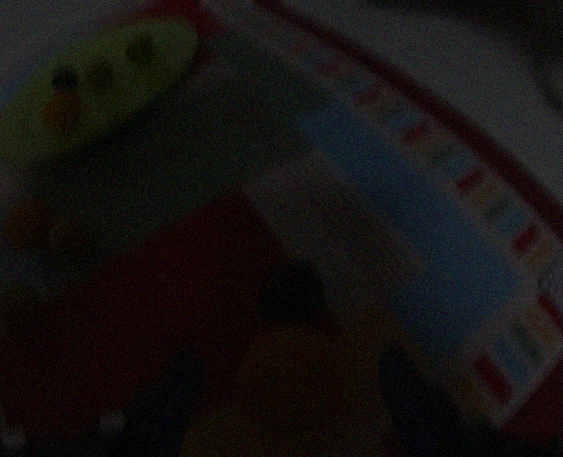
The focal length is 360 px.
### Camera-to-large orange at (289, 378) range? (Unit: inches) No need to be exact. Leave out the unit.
4

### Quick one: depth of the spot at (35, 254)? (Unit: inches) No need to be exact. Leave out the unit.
8

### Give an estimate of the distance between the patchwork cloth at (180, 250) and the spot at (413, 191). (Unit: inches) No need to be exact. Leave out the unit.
5

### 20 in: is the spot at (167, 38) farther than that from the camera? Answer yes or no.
No

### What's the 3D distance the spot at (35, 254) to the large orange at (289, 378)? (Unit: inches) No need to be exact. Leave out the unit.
7

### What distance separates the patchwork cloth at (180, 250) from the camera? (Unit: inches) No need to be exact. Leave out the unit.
7

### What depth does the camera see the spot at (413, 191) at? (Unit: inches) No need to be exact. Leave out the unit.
8

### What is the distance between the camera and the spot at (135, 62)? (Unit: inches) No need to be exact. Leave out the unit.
11

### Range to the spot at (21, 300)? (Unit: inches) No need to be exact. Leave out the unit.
6

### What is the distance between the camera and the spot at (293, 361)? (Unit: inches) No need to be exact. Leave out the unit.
5

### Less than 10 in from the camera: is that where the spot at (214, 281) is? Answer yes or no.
Yes

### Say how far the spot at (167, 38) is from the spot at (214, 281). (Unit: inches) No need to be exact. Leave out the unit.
10

